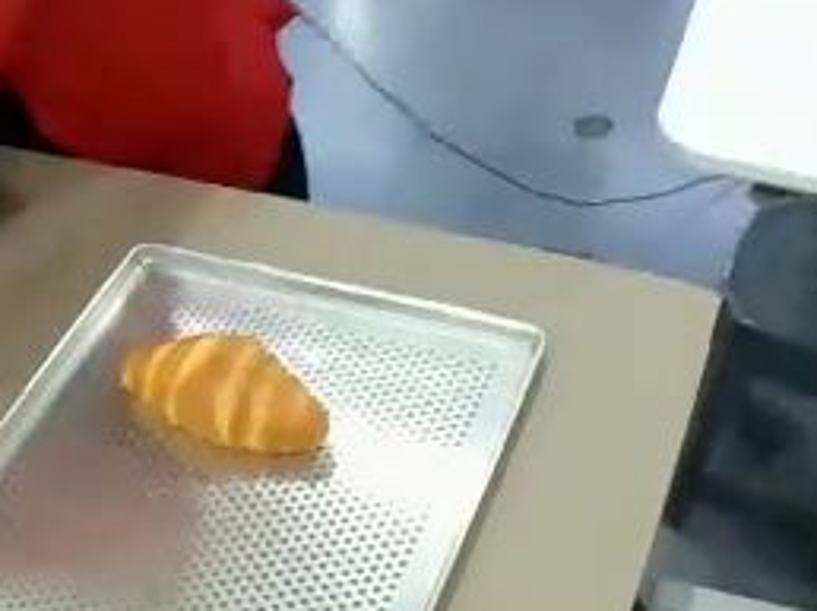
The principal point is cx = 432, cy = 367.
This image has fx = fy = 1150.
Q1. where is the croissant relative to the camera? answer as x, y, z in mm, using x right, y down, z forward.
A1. -123, 15, 661

